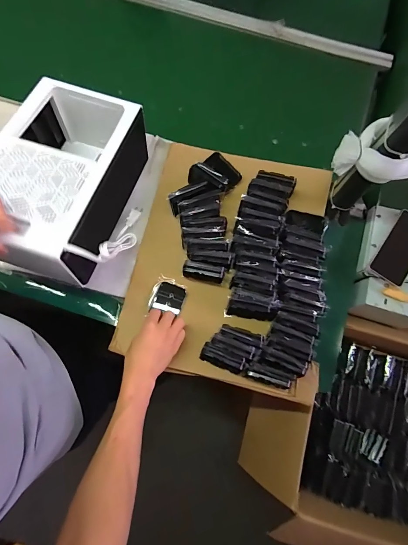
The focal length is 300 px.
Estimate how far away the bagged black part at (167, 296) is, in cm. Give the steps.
Edge pixels: (172, 282), (163, 311)
Physical size: about 6.4 cm
Apparent size = sqrt((172 - 163)^2 + (311 - 282)^2) = 30 px
Depth = focal length * physical size / apparent size = 300 * 6.4 / 30 = 64.0 cm
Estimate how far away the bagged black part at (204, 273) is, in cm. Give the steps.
Edge pixels: (182, 268), (224, 276)
Physical size: about 8.7 cm
Apparent size = sqrt((224 - 182)^2 + (276 - 268)^2) = 43 px
Depth = focal length * physical size / apparent size = 300 * 8.7 / 43 = 60.7 cm
